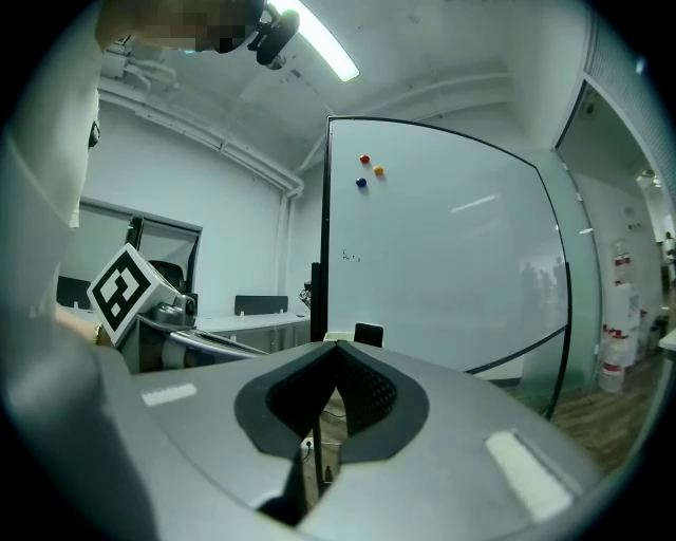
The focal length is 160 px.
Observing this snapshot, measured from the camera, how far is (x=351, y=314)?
1.216 ft

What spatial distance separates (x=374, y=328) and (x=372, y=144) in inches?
21.90

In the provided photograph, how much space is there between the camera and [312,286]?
37.7 cm

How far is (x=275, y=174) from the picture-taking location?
2.115 m

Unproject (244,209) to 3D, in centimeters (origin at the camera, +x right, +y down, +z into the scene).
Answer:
(-134.6, -80.3, 203.4)

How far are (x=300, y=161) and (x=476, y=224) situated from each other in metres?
3.130

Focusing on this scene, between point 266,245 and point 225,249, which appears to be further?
point 266,245

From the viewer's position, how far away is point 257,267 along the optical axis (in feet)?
7.118

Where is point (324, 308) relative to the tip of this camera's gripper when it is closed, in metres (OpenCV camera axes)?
(-0.025, 0.049, 0.267)

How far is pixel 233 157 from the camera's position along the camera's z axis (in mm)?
1669

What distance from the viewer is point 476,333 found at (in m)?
0.347

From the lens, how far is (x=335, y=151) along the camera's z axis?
0.454m

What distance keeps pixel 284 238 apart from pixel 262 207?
1.977 feet

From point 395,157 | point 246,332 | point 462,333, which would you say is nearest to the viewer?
point 462,333

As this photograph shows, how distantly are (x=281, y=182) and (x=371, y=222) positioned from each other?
2.411 m

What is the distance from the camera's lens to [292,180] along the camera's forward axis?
2294 mm

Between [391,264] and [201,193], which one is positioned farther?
[201,193]

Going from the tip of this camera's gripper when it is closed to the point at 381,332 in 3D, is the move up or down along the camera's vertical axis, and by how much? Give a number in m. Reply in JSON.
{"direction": "down", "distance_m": 0.069}

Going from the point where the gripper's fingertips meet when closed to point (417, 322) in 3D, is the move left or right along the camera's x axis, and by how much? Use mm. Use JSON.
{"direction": "right", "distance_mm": 205}

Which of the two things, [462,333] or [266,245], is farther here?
[266,245]

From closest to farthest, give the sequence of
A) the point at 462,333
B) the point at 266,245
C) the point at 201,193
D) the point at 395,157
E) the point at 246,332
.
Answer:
the point at 462,333
the point at 395,157
the point at 246,332
the point at 201,193
the point at 266,245

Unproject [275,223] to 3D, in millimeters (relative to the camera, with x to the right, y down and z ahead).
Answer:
(-1022, -684, 2443)

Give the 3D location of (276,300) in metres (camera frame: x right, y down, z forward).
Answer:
(-0.882, 0.500, 2.157)

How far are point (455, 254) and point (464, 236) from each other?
0.069 metres

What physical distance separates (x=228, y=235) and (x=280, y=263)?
87.7 centimetres

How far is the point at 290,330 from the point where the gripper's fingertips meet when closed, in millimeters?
2493

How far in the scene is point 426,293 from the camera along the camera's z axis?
0.372 m
